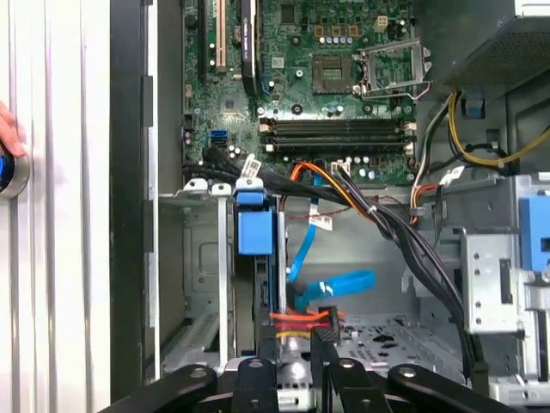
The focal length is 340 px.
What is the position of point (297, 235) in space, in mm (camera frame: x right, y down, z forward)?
(27, 27, 370)

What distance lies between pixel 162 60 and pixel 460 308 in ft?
0.994

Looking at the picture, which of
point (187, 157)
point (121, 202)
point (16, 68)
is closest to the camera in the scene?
point (121, 202)

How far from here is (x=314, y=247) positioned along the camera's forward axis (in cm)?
37.3

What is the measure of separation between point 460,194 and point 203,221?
0.813 feet

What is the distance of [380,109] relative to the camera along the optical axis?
361 millimetres

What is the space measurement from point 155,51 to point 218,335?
8.67 inches

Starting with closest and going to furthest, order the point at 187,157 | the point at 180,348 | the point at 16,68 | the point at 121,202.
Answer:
the point at 121,202
the point at 180,348
the point at 187,157
the point at 16,68

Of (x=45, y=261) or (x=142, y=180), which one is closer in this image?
(x=142, y=180)

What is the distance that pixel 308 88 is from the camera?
361mm

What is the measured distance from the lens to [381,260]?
1.225 feet

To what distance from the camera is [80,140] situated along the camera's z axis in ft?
1.238

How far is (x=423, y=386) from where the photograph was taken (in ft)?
0.311

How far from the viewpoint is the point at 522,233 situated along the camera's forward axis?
21.0 centimetres

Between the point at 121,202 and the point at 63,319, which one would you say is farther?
the point at 63,319

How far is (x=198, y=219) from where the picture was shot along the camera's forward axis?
370 mm

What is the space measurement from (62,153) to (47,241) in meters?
0.099

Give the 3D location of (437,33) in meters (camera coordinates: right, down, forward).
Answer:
(0.158, -0.169, 0.323)

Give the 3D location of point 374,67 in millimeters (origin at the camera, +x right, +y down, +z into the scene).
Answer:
(106, -150, 356)

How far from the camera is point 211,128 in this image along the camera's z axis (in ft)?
1.172

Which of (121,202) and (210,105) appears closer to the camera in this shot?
(121,202)

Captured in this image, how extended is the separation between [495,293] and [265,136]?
0.239 meters

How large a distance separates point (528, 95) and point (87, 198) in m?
0.476
